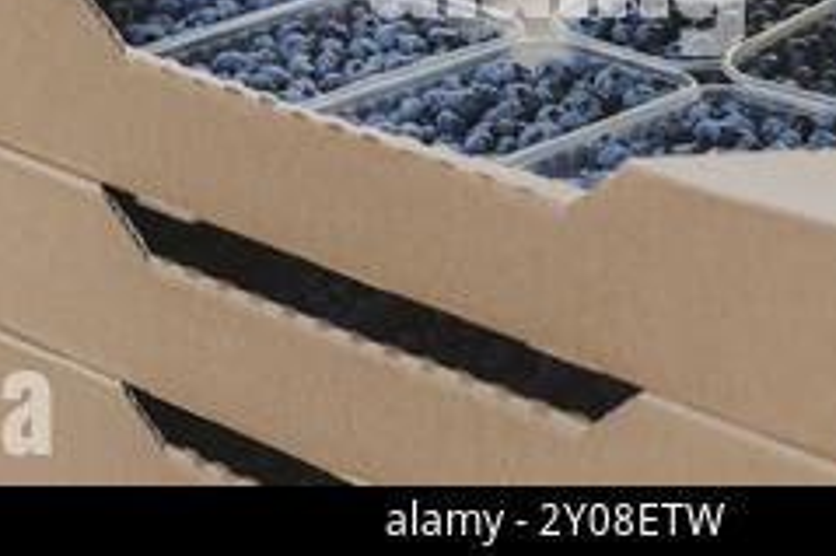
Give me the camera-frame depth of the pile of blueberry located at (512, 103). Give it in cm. The camera is 167.0 cm from the pile of blueberry located at (512, 103).
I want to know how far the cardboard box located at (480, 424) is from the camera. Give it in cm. 155.0 cm.
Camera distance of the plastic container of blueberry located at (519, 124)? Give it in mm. Depth: 1657 mm.
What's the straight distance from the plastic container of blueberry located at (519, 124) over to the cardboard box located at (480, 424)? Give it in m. The distance is about 0.162 m.
